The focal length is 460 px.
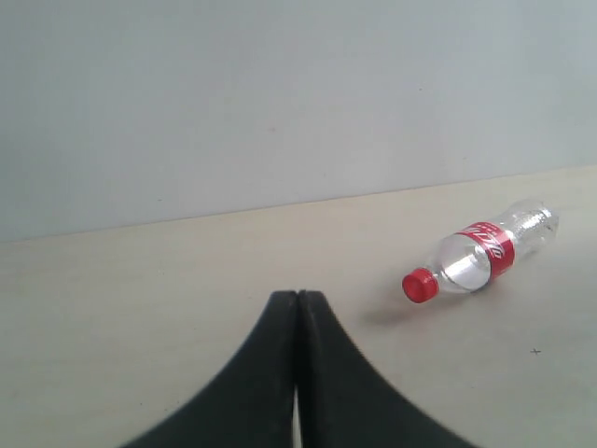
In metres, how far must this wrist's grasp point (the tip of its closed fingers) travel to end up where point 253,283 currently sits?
0.42

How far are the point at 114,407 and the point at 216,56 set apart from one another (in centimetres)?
42.3

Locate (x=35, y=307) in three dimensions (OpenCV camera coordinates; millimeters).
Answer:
(-283, 113, 504)

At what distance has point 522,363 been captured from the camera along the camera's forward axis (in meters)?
0.40

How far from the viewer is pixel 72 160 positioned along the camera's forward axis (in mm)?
623

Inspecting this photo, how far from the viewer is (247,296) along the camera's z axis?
50.5 centimetres

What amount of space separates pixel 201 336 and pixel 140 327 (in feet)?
0.23

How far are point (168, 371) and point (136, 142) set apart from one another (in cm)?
33.6

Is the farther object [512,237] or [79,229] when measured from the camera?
[79,229]

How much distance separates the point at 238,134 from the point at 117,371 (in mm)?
355

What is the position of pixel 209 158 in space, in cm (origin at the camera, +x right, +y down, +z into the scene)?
(-12.6, -6.5, 66.2)

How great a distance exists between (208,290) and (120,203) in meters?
0.23

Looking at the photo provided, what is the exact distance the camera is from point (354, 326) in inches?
17.74

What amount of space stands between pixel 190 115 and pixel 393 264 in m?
0.33

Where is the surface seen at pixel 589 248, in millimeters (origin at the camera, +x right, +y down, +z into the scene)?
(362, 56, 574)

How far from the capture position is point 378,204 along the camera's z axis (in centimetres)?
71.5

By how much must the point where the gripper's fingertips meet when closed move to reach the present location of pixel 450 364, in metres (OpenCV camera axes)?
(0.131, 0.107, 0.281)

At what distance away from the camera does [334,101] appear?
26.11 inches

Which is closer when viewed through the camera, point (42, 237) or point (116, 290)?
point (116, 290)

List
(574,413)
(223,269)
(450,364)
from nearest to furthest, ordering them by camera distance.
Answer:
(574,413) → (450,364) → (223,269)

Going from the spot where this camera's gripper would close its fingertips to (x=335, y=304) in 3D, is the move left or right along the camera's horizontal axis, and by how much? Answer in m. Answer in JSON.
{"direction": "right", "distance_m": 0.039}

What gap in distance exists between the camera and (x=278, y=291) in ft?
1.67

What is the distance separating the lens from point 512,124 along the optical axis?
75.4cm

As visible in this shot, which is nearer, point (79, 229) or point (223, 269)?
point (223, 269)

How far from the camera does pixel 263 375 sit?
7.7 cm

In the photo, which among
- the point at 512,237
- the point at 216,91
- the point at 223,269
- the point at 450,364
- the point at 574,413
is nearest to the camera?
the point at 574,413

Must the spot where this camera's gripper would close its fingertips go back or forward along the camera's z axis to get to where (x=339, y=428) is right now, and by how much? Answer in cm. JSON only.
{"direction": "back", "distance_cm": 5.8}
